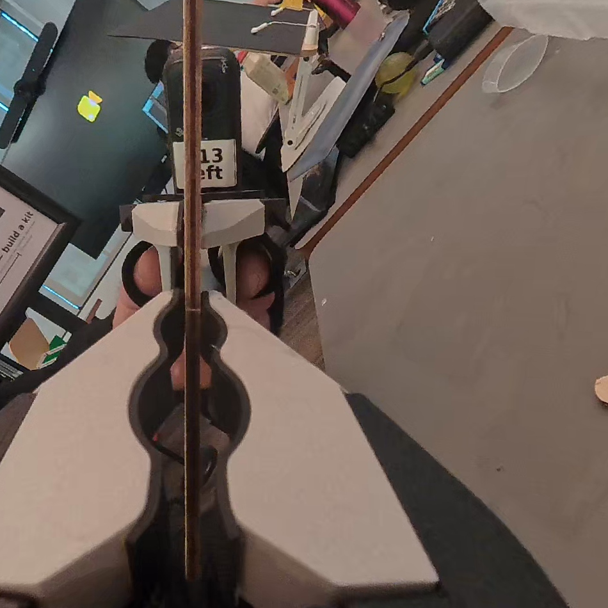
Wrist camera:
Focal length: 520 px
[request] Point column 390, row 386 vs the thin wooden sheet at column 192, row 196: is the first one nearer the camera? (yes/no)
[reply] No.
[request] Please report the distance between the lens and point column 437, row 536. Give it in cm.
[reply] 7.3cm.
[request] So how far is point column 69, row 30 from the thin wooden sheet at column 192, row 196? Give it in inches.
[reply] 152.8in.
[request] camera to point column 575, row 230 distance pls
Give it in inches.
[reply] 11.7in.
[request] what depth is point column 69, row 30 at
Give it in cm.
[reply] 324.6cm.
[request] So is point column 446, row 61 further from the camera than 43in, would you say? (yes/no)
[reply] No.
